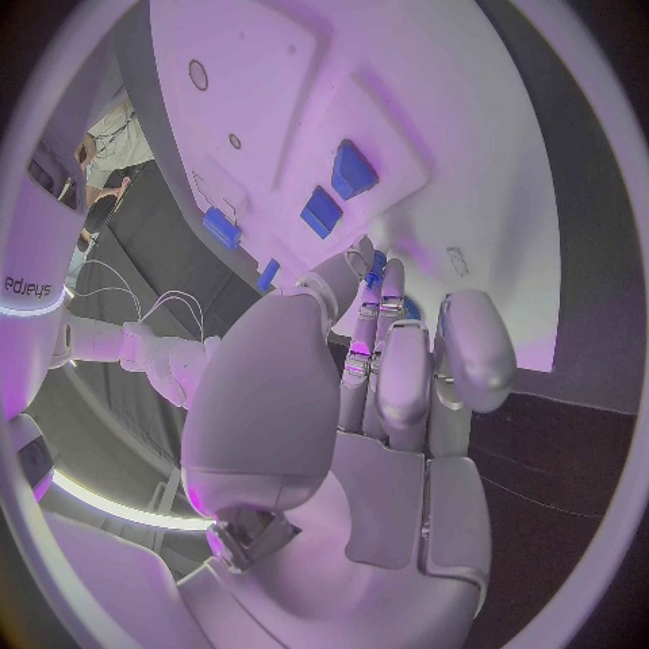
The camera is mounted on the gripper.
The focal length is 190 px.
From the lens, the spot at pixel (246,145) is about 4.1 inches away.
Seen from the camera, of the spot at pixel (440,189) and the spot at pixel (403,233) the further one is the spot at pixel (403,233).
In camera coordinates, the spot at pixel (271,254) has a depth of 10.2 inches.
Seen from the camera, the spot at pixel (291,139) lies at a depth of 3.5 inches.
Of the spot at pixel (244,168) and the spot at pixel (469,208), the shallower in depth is the spot at pixel (469,208).
